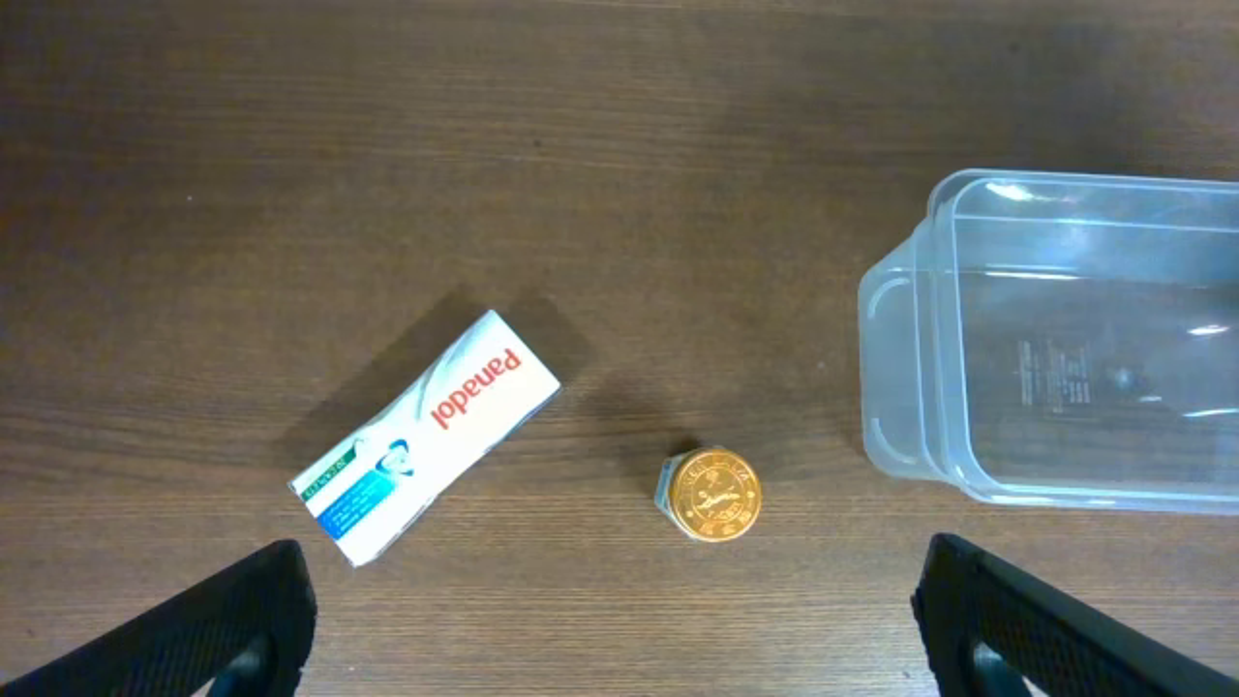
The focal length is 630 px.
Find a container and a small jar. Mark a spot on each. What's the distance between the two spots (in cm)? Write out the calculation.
Container: at (1052, 299), depth ≈ 35.1 cm
Small jar: at (707, 496), depth ≈ 26.8 cm
Gap in the image plane ≈ 22.5 cm
Depth gap = 35.1 − 26.8 = 8.3 cm
Total distance = √(gap in the image plane² + depth gap²) = √(22.5² + 8.3²) = 24.0 cm
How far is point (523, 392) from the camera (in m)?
0.295
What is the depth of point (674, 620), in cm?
30.8
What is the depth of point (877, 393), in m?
0.324
